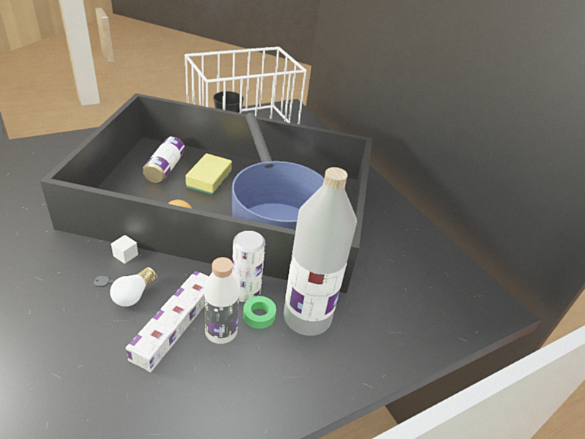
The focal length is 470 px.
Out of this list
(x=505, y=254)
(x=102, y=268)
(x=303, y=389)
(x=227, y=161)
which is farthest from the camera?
(x=227, y=161)

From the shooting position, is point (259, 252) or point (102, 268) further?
point (102, 268)

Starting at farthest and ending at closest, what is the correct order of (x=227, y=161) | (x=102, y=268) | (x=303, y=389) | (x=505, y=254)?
1. (x=227, y=161)
2. (x=505, y=254)
3. (x=102, y=268)
4. (x=303, y=389)

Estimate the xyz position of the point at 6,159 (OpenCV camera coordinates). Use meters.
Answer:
(-0.675, -0.143, 1.116)

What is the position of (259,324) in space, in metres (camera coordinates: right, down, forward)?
(-0.057, 0.181, 0.814)

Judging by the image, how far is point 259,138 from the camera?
1.06 meters

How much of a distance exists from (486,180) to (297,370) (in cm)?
56.4

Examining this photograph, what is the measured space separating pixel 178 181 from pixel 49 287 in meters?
0.38

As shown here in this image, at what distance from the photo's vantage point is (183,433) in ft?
2.20

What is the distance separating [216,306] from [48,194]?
423mm

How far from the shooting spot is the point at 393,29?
3.716 ft

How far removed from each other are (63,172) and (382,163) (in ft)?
2.58

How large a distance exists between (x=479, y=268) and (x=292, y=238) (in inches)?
16.98

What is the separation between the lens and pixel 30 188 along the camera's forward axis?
1043 mm

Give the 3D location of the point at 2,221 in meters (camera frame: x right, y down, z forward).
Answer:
(-0.587, 0.004, 0.955)

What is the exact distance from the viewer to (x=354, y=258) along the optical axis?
0.85 meters

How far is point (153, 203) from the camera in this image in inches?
33.98

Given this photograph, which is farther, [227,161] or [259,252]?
[227,161]

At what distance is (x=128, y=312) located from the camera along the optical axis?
81.8 centimetres

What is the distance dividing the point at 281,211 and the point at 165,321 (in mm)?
392

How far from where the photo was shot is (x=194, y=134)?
121.1 cm

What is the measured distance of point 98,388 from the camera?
0.71m

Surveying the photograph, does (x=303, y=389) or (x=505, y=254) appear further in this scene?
(x=505, y=254)
